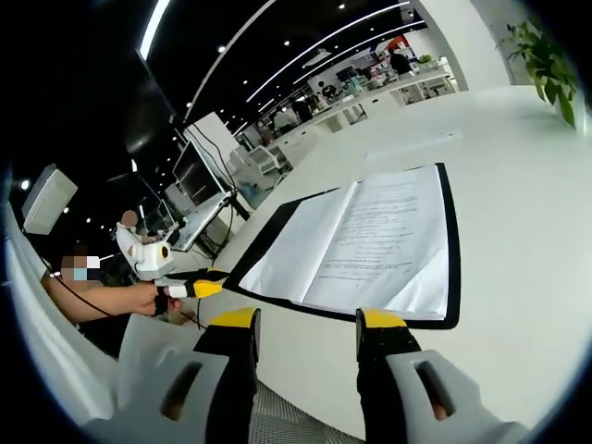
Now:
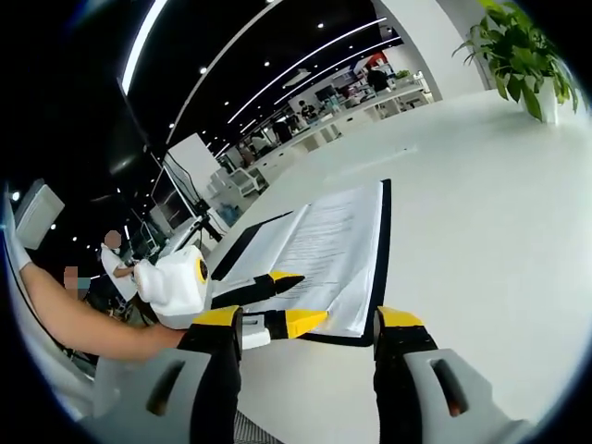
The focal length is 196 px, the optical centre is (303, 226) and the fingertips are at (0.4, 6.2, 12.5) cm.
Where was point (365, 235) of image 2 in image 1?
[435, 216]
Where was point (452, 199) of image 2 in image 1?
[506, 189]
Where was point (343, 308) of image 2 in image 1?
[424, 290]
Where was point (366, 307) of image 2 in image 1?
[447, 290]
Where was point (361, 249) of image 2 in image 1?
[433, 230]
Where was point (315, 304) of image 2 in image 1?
[390, 286]
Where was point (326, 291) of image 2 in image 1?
[401, 272]
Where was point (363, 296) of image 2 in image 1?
[444, 278]
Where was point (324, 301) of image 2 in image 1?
[400, 282]
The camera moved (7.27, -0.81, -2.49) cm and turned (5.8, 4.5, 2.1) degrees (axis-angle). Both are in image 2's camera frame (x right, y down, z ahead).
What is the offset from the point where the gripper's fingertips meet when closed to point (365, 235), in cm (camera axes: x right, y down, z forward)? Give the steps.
Match in image 1: (435, 216)
Lens distortion: too large to triangulate
Estimated depth ≈ 26.7 cm
Right of the camera ≈ 8.8 cm
Down from the camera ≈ 1.3 cm
Offset = (right, down, depth) - fingertips = (8.8, 1.3, 26.7) - (0.4, 6.2, 12.5) = (8.4, -4.9, 14.2) cm
Between the fingers? no
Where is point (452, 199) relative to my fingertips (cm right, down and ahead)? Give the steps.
Match in image 1: (506, 189)
Lens distortion: too large to triangulate
Estimated depth ≈ 22.0 cm
Right of the camera ≈ 21.4 cm
Down from the camera ≈ -3.9 cm
Offset = (right, down, depth) - fingertips = (21.4, -3.9, 22.0) - (0.4, 6.2, 12.5) = (21.0, -10.1, 9.5) cm
Between the fingers? no
